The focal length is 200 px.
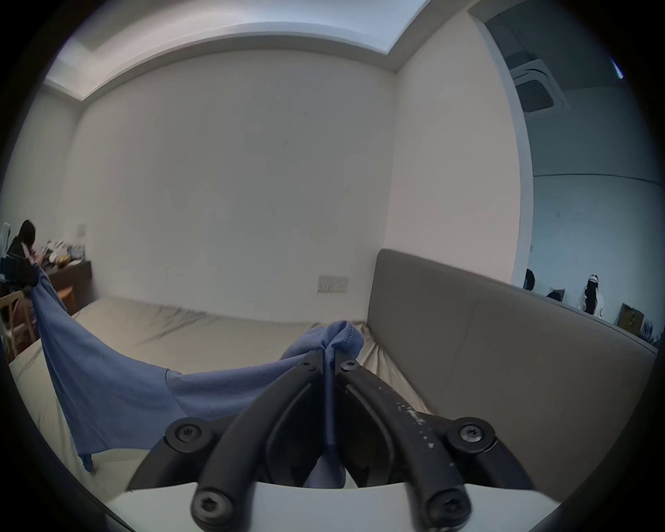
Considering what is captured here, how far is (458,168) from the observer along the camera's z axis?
582 mm

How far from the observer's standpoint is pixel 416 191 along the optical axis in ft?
2.82

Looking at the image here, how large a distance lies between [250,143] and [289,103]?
343mm

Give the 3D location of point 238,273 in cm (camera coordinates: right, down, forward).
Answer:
(-53.8, 4.1, 103.4)

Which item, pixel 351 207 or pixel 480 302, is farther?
pixel 351 207

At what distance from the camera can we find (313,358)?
0.10m

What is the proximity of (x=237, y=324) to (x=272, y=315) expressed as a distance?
0.720ft

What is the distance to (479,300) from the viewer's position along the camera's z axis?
0.42 meters

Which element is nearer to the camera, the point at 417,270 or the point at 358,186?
the point at 417,270

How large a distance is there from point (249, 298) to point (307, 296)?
34.2 centimetres

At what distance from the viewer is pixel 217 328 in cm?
90.9

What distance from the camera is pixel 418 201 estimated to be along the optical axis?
0.85 meters

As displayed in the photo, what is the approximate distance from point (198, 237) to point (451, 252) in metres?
1.24

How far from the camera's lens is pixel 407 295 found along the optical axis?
788 mm

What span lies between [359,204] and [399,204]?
230 millimetres

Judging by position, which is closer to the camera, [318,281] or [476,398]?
[476,398]

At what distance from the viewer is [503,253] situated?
41.8 centimetres

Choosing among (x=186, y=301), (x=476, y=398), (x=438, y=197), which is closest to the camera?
(x=476, y=398)

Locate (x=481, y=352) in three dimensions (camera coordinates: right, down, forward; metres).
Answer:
(0.389, 0.224, 0.385)

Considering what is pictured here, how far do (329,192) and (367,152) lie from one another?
1.158 feet

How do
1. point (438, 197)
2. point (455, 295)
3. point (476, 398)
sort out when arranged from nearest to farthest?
point (476, 398) < point (455, 295) < point (438, 197)

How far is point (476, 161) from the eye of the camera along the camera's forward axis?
1.605 ft

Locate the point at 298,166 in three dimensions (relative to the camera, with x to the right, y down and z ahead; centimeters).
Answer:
(-19.0, -55.4, 98.7)
